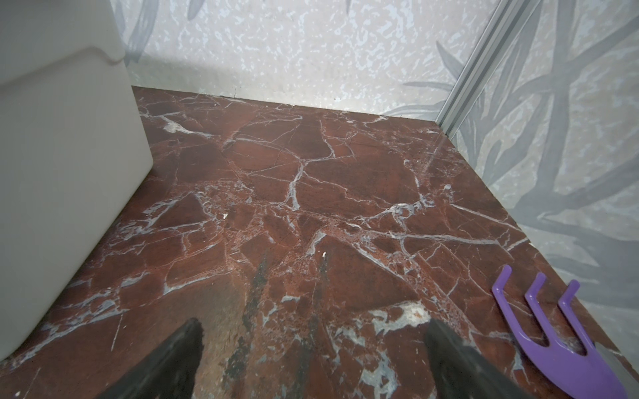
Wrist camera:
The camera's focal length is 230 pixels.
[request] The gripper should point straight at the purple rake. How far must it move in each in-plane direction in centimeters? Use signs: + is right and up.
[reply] [+18.4, -8.9]
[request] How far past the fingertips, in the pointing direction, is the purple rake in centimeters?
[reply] 3.5
